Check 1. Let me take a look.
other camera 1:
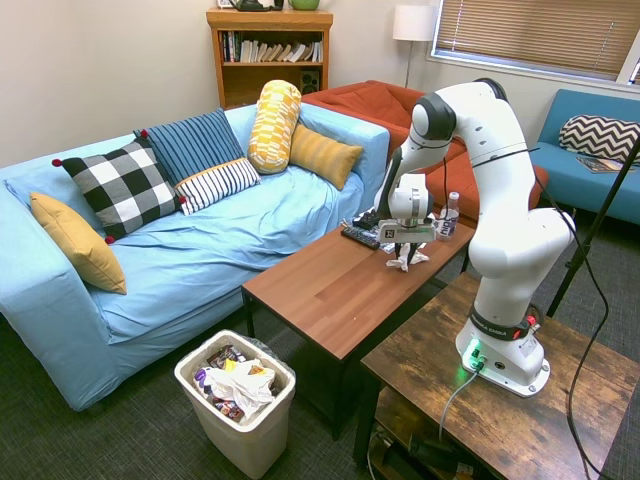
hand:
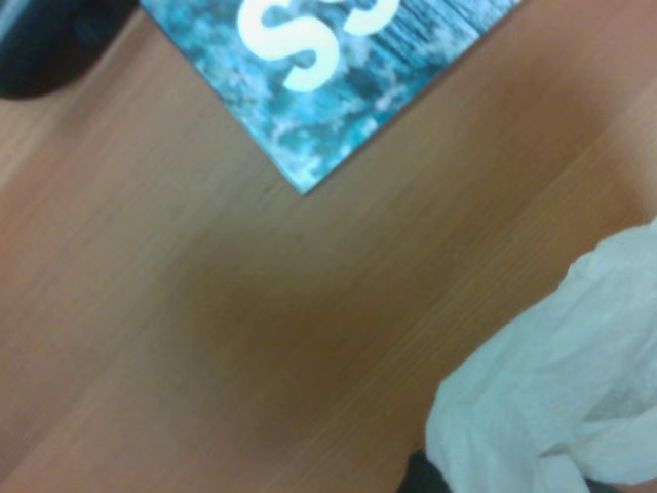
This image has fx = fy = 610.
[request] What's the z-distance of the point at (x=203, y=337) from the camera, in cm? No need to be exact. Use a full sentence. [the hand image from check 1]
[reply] The estimated depth of the point at (x=203, y=337) from the camera is 12 centimetres.
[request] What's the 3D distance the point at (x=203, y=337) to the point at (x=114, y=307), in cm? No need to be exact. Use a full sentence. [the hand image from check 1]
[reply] The point at (x=203, y=337) and the point at (x=114, y=307) are 2 centimetres apart.
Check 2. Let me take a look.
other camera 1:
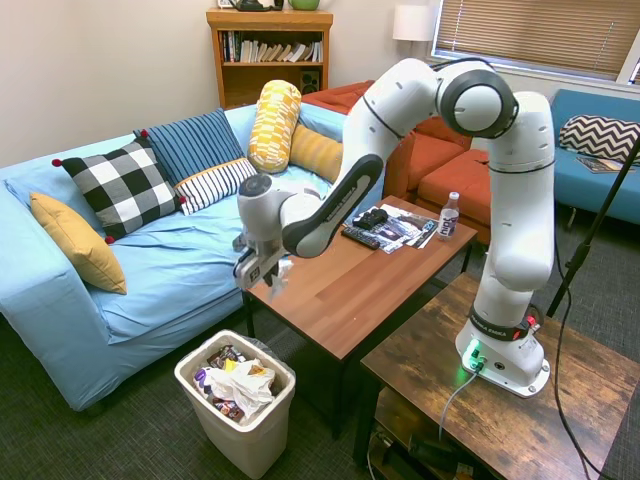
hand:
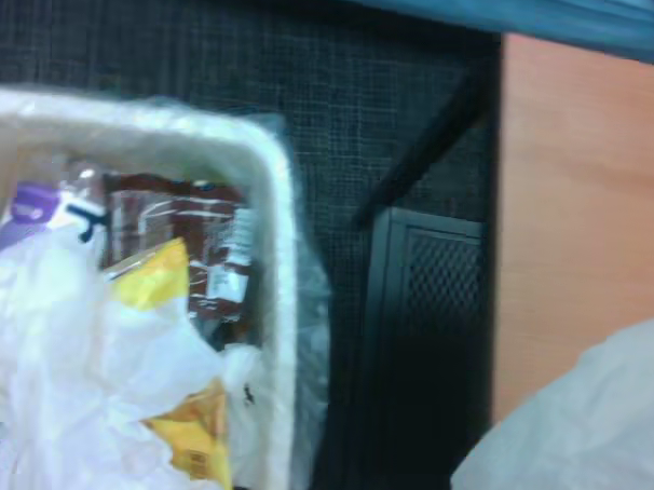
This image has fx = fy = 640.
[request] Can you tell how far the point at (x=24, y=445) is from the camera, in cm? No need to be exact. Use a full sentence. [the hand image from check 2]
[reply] The camera depth at the point at (x=24, y=445) is 36 centimetres.
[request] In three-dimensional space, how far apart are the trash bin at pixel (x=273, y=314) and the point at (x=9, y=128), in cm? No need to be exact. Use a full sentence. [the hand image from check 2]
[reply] The trash bin at pixel (x=273, y=314) and the point at (x=9, y=128) sit about 20 centimetres from each other.
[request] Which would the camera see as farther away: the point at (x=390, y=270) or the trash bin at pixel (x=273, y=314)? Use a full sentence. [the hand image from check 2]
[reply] Between the trash bin at pixel (x=273, y=314) and the point at (x=390, y=270), the one that lies farther from the camera is the point at (x=390, y=270).
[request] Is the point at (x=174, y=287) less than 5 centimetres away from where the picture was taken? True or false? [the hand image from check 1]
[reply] false
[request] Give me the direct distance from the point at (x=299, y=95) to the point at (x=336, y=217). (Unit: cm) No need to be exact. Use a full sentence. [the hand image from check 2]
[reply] The vector from the point at (x=299, y=95) to the point at (x=336, y=217) has a length of 17 centimetres.
